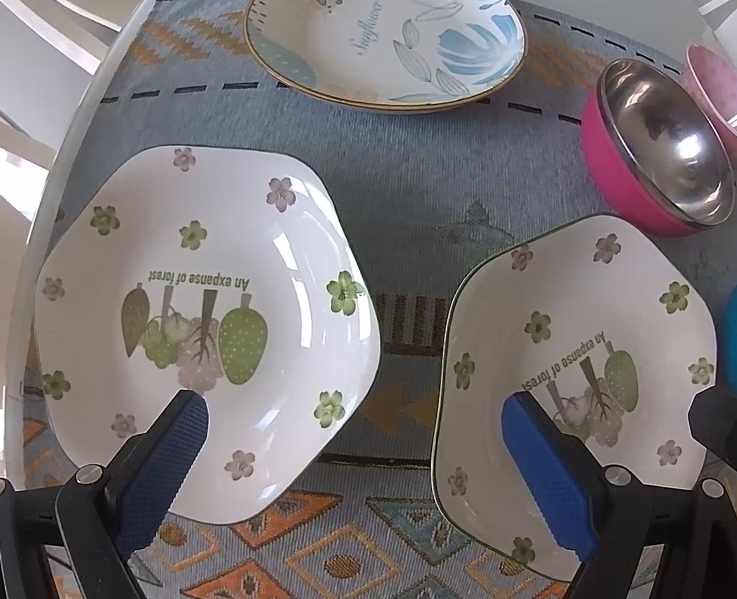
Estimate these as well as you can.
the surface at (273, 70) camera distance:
8.7 inches
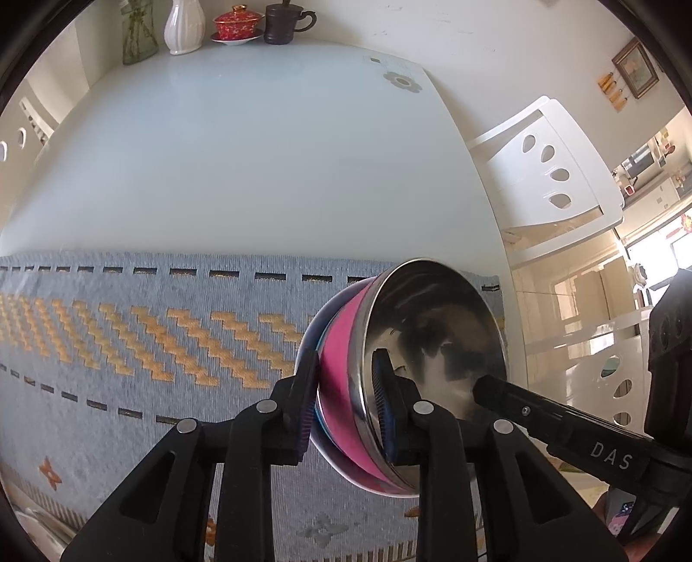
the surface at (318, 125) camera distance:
11.4 inches
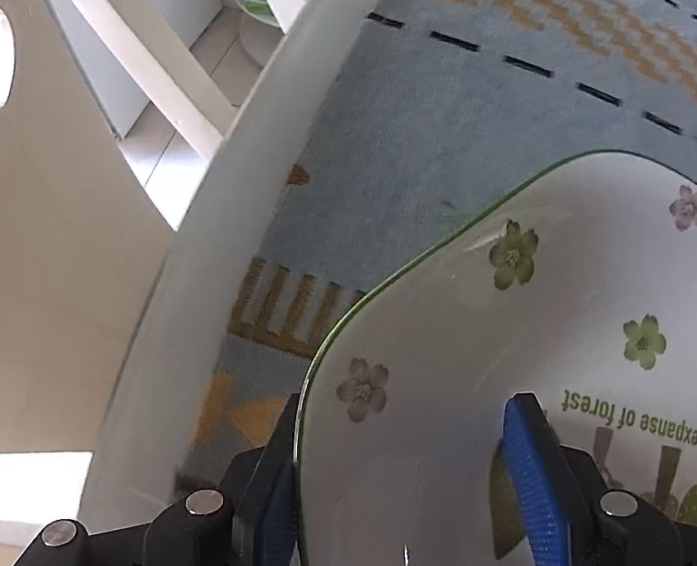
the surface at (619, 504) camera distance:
3.0 inches
